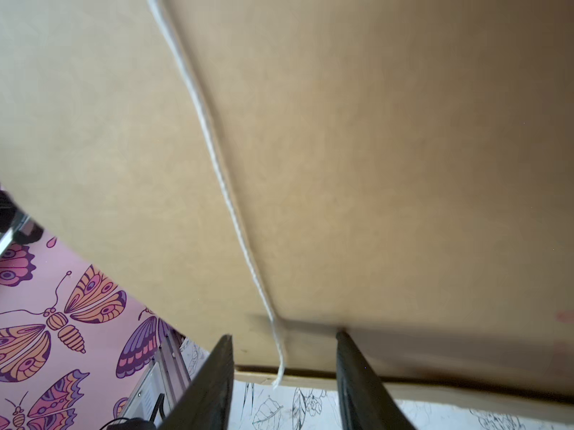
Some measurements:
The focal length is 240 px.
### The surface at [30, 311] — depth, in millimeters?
473mm

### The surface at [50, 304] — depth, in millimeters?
489mm

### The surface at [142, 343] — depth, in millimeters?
610mm

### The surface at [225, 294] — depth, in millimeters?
99mm

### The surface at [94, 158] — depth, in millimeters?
66mm

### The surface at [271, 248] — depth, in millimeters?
75mm

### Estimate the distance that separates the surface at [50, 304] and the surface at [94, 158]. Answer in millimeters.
630mm

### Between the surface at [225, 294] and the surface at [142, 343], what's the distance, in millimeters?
670mm

